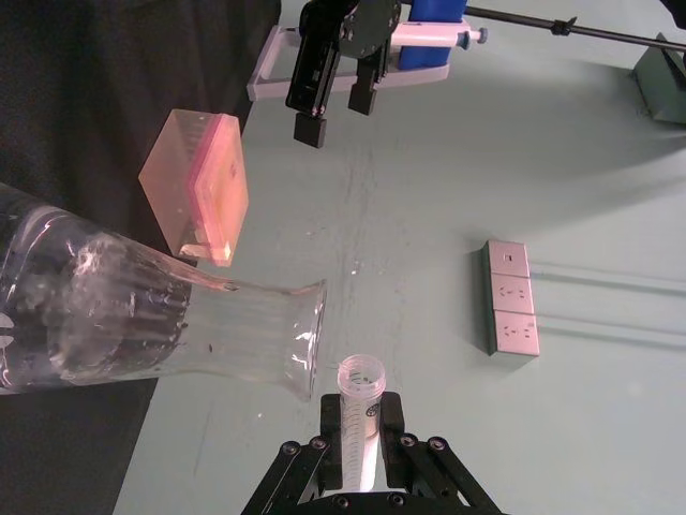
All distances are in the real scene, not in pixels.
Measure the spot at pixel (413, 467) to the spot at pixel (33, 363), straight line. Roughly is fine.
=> about 123 millimetres
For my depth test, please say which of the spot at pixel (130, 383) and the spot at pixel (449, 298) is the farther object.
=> the spot at pixel (449, 298)
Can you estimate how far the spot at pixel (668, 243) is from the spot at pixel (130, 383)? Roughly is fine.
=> about 1149 millimetres
